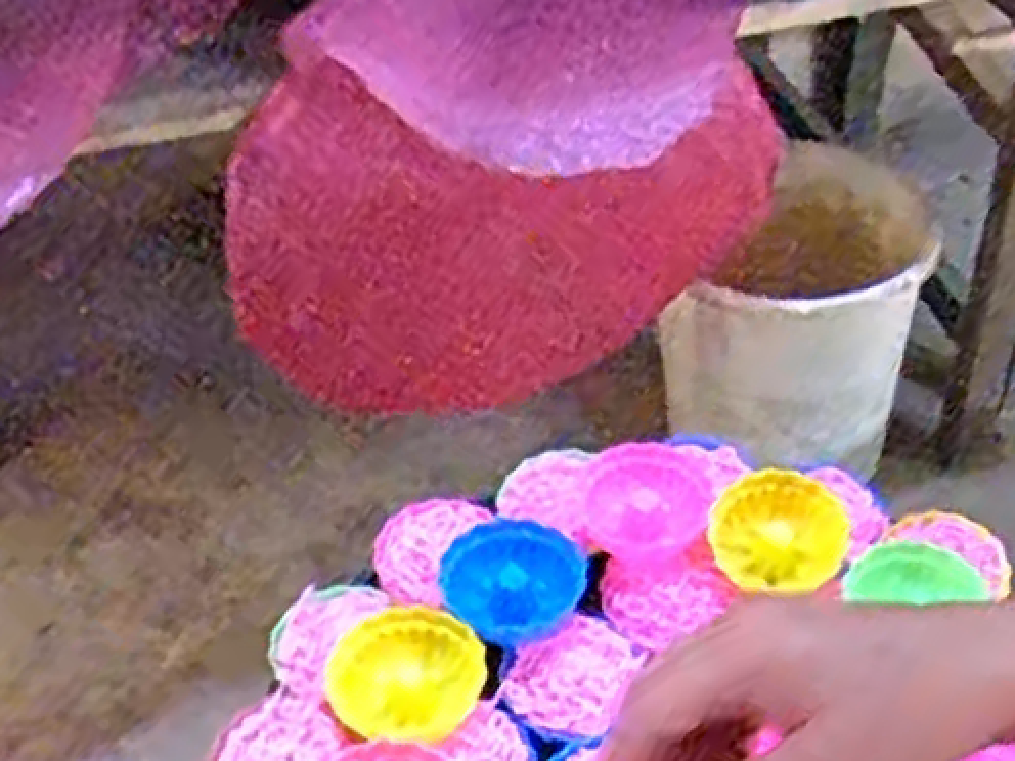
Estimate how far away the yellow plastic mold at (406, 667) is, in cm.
52.3
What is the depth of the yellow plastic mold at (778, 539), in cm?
58.0
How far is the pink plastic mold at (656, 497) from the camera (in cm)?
58.4
